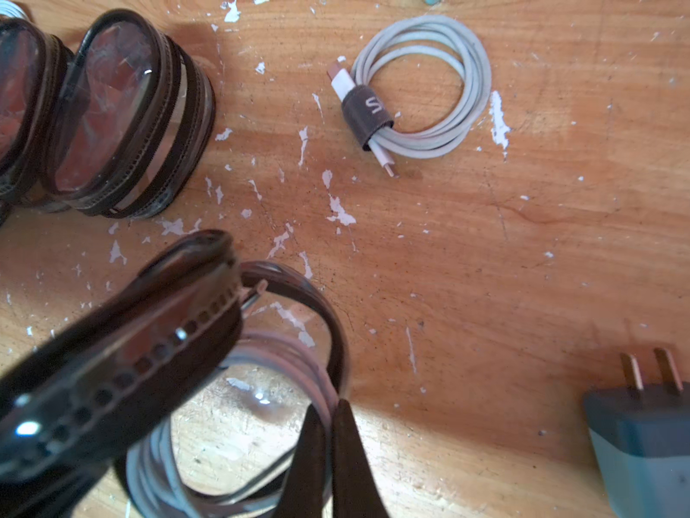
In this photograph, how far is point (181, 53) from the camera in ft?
0.520

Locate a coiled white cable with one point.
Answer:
(310,360)

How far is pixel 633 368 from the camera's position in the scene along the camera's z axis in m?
0.123

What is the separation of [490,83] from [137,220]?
8.50 inches

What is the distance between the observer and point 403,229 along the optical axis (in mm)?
153

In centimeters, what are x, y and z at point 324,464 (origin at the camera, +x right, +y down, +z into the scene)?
(-0.5, 4.7, 7.2)

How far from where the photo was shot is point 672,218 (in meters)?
0.136

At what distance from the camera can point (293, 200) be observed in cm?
16.4

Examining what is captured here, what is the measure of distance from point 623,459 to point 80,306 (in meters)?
0.286

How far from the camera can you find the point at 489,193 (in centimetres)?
14.9

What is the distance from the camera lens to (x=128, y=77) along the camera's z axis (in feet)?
0.492

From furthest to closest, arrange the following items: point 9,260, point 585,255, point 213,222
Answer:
point 9,260, point 213,222, point 585,255

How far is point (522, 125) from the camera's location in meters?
0.149

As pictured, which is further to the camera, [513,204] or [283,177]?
[283,177]

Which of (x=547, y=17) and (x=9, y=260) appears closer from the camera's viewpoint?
(x=547, y=17)

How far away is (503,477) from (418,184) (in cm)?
13.4

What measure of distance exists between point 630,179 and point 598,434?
0.105 metres

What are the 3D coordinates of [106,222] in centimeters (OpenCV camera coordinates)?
(-16.0, -2.3, 18.4)
